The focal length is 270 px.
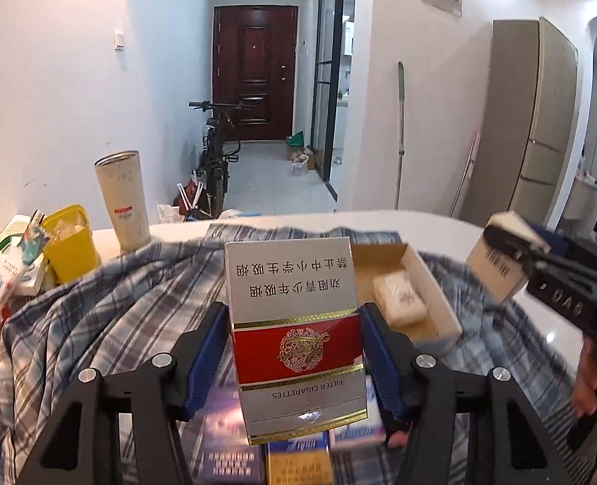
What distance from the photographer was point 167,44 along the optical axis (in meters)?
1.38

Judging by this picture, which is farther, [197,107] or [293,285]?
[197,107]

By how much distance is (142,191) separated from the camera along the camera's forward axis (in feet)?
1.36

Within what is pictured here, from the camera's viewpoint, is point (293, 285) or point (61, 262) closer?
point (293, 285)

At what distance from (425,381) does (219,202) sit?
190.5cm

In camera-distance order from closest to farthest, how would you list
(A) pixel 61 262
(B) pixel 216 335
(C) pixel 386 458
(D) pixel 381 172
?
(B) pixel 216 335
(C) pixel 386 458
(A) pixel 61 262
(D) pixel 381 172

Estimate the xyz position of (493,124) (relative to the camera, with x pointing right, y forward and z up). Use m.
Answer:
(1.345, 1.382, 0.796)

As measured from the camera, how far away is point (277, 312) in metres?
0.10

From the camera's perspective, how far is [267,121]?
381.6 centimetres

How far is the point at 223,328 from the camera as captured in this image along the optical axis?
0.320ft

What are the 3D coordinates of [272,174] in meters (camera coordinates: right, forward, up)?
(-0.277, 2.849, 0.730)

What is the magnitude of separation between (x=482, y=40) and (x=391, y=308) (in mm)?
2008

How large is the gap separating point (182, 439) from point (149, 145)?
1.63 metres

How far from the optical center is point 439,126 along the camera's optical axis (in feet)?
4.83

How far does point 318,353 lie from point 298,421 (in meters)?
0.03

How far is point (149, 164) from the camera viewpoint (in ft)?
4.65

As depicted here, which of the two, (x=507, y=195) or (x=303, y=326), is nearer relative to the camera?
(x=303, y=326)

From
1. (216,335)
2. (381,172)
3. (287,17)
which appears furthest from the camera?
(287,17)

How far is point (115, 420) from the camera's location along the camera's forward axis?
5.3cm

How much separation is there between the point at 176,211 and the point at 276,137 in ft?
9.24

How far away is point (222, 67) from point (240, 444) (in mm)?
4199

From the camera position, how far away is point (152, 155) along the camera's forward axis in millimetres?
1451

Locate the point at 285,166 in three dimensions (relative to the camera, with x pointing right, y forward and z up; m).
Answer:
(-0.145, 3.070, 0.881)
